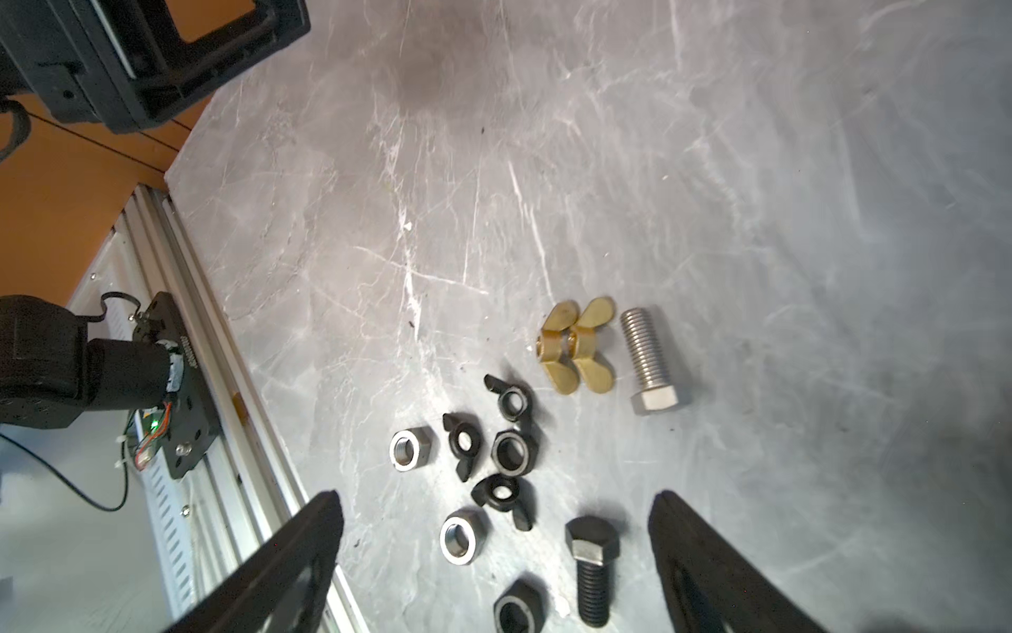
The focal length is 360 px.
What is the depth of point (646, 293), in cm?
19.8
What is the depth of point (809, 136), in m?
0.18
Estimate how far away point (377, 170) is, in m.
0.31
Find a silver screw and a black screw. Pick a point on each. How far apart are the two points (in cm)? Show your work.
Silver screw: at (652, 356), depth ≈ 17.7 cm
Black screw: at (592, 565), depth ≈ 17.0 cm
Difference in the image plane ≈ 9.8 cm
Depth difference = 17.7 - 17.0 = 0.7 cm
Distance = sqrt(difference in the image plane^2 + depth difference^2) = sqrt(9.8^2 + 0.7^2) = 9.8 cm
